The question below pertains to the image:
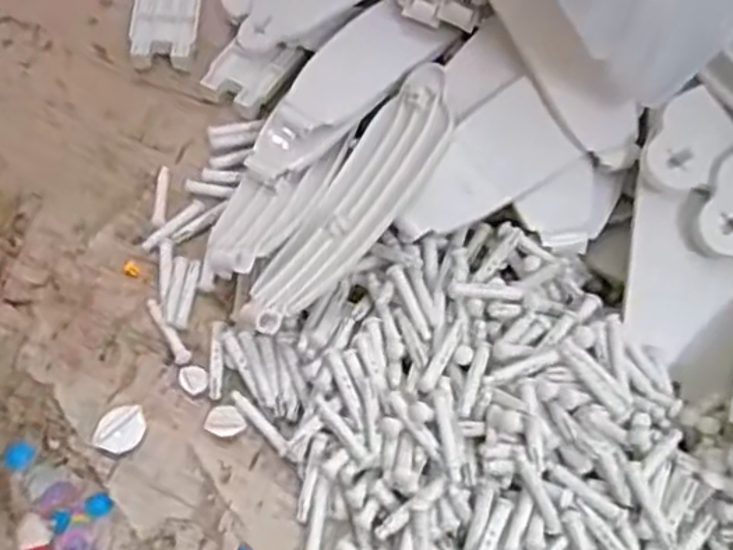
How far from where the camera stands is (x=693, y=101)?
0.387 m

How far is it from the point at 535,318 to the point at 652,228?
72 mm

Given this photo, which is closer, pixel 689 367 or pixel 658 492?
pixel 658 492

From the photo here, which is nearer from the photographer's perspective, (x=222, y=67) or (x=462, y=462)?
(x=462, y=462)

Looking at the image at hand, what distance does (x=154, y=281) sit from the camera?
0.398 meters

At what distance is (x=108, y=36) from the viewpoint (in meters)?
0.487

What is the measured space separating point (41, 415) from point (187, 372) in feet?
0.230

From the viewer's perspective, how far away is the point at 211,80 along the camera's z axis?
456 mm

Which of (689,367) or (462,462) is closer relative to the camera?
(462,462)

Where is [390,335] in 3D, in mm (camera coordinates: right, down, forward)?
(11, 28, 366)

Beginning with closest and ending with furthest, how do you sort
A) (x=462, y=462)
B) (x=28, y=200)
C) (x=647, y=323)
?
(x=462, y=462)
(x=647, y=323)
(x=28, y=200)

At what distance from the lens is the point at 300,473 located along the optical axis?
35.3 centimetres

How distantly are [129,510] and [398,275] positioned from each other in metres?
0.162

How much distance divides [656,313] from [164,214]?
25.4 centimetres

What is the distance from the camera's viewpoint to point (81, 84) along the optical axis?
0.467m

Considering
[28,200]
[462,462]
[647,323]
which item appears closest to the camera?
[462,462]

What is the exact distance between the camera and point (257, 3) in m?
0.471

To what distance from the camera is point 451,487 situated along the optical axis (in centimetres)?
32.5

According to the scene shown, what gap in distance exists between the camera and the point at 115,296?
0.396m

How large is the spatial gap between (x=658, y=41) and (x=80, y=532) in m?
0.326

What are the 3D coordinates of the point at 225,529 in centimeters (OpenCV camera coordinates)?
(-6.2, 11.3, 34.4)

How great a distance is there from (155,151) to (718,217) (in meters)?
0.297

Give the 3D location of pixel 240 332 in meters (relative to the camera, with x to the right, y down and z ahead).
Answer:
(-0.061, 0.028, 0.376)
